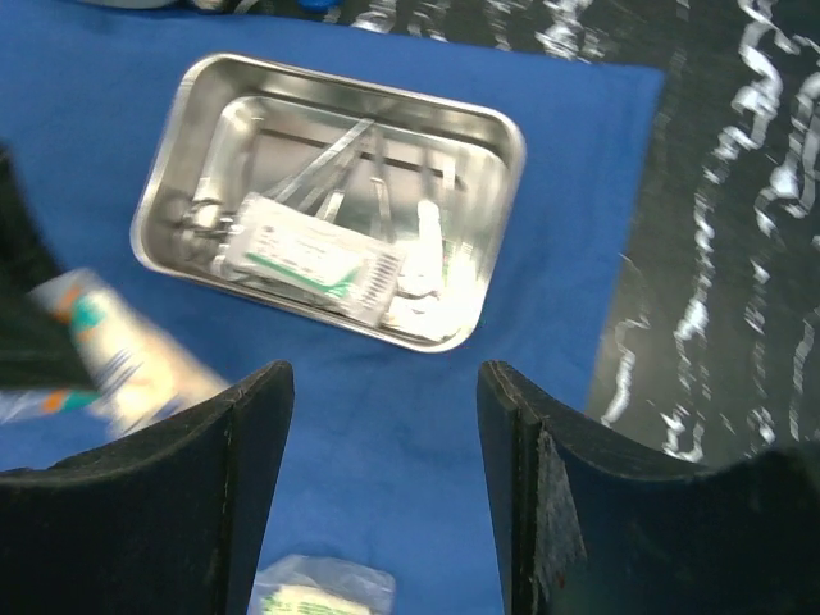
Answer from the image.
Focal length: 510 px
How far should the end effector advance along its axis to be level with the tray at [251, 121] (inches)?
Projected onto the approach axis, the distance from the fingertips to the tray at [251, 121] comes to 11.0 inches.
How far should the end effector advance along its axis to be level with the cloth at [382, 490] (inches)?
Projected onto the approach axis, the distance from the fingertips to the cloth at [382, 490] comes to 1.7 inches.
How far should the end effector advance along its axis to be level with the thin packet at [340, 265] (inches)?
Projected onto the approach axis, the distance from the fingertips to the thin packet at [340, 265] comes to 6.7 inches.
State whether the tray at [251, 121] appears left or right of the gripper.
Relative to the gripper, the tray at [251, 121] is on the left.
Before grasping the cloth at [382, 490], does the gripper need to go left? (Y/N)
Y
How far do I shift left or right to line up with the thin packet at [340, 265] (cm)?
Measured sideways from the fingers, the position of the thin packet at [340, 265] is 3.9 centimetres to the left.
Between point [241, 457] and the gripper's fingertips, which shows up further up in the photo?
In the photo, the gripper's fingertips appear further up.
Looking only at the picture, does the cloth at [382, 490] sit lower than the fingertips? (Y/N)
Y.
